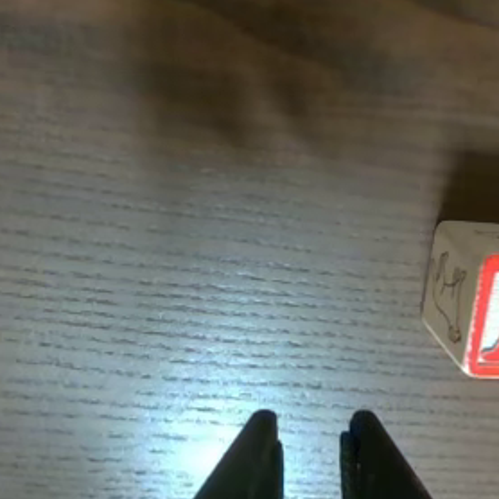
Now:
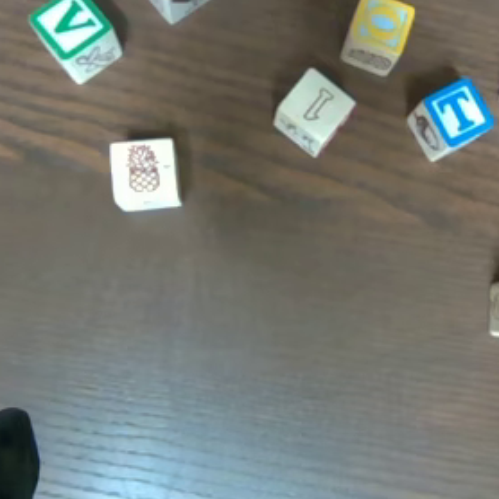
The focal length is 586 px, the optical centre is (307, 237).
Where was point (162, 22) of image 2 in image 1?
out of view
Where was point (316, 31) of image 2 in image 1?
out of view
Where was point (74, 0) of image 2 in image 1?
out of view
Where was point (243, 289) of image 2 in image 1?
out of view
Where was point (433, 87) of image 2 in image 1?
out of view
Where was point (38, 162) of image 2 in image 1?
out of view
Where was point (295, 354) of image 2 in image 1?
[54, 376]
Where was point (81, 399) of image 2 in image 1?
out of view
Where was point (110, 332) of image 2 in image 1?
out of view
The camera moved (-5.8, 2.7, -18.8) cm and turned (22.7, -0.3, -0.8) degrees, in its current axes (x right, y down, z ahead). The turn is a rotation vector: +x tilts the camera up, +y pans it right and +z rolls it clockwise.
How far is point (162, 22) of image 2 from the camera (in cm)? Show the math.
Match in image 1: out of view, so can't triangulate
Estimated depth ≈ 32.5 cm
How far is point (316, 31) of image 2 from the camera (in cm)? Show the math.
Match in image 1: out of view, so can't triangulate
Estimated depth ≈ 33.6 cm
